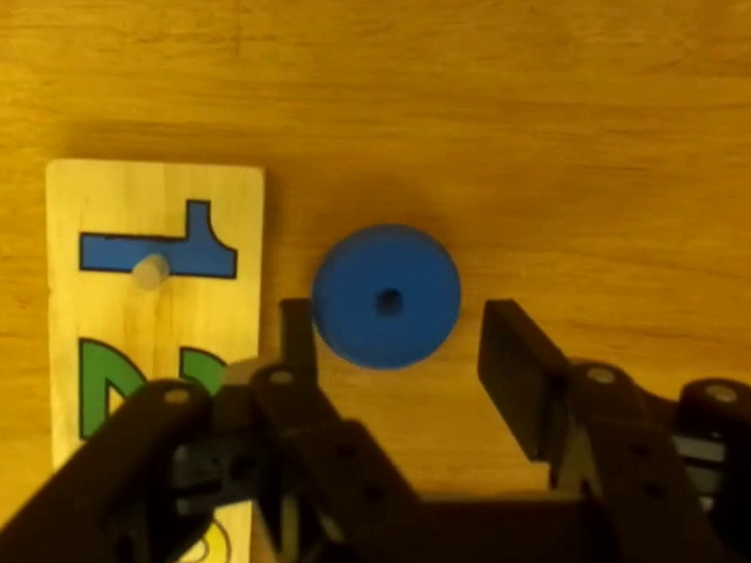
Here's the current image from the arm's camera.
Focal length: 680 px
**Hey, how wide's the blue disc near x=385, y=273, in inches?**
1.4 in

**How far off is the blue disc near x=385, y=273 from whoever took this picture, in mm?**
167 mm

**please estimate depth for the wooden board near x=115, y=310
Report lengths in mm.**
177 mm

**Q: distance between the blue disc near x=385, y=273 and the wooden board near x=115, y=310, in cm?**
7.0 cm

